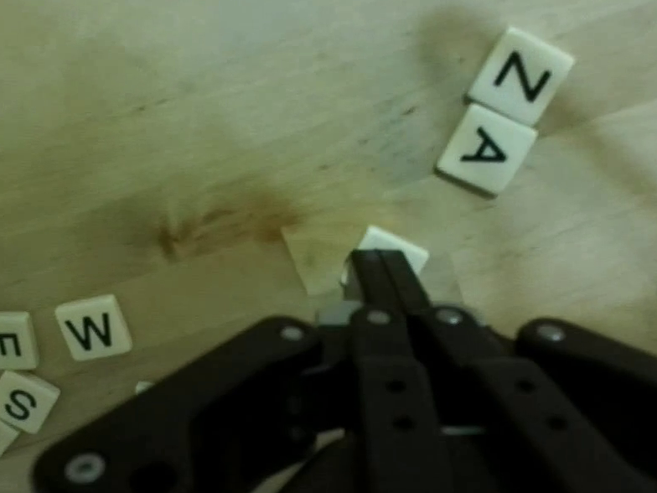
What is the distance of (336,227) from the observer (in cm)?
17.2

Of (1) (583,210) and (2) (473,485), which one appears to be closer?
(2) (473,485)

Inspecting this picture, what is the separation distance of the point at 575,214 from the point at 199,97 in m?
0.105

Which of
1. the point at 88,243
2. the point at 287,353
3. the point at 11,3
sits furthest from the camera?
the point at 88,243

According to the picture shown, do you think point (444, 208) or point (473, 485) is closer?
point (473, 485)

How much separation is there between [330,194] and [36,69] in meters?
0.085

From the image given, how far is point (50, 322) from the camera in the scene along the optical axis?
0.598ft

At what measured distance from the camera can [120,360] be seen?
7.39 inches

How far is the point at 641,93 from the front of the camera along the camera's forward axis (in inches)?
6.33

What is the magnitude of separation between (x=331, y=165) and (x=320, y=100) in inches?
0.70

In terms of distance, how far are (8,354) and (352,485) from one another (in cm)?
14.0

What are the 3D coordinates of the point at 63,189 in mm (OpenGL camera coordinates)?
(-74, 16, -166)

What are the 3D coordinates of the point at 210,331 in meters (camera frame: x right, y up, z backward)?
(-0.036, -0.026, -0.184)

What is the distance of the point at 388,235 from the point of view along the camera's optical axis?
173mm

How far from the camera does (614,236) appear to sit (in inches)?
6.91

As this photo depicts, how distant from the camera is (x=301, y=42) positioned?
0.153 metres

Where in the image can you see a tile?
(487, 149)

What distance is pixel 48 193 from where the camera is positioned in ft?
0.544
